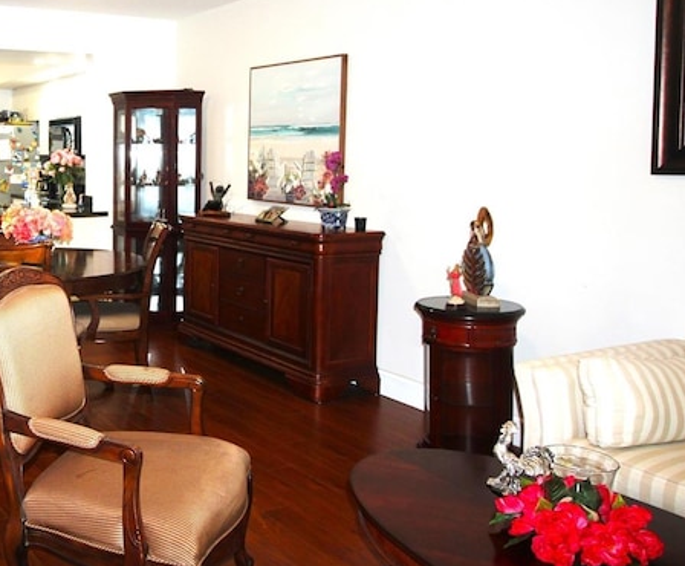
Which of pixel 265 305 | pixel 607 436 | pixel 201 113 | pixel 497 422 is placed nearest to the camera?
pixel 607 436

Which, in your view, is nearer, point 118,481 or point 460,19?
point 118,481

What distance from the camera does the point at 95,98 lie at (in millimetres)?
7448

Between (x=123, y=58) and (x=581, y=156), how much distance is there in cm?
460

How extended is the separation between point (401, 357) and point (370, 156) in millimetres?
1188

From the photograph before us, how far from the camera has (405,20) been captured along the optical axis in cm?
486

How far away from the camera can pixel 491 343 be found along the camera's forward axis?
3876 millimetres

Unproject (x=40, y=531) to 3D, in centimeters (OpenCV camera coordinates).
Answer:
(-83, 69, 237)

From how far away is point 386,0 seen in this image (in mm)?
4996

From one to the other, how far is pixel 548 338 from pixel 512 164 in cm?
85

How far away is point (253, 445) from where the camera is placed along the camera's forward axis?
4.20 metres

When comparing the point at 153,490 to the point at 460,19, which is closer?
the point at 153,490

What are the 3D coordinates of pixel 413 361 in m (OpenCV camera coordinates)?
(0.40, 0.44, 4.95)

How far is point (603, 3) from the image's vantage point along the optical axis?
3779mm

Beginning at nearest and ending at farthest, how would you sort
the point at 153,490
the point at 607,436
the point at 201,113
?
the point at 153,490 < the point at 607,436 < the point at 201,113

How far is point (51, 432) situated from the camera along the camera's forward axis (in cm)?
226

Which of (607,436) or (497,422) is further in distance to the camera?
(497,422)

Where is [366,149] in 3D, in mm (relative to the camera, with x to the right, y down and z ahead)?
(139, -793, 5202)

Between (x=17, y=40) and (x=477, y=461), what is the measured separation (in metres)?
5.54

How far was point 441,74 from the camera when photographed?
4626 millimetres

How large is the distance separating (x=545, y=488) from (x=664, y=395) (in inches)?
44.7

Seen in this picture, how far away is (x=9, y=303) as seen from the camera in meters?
2.47

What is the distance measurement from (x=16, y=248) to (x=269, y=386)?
1.81 meters
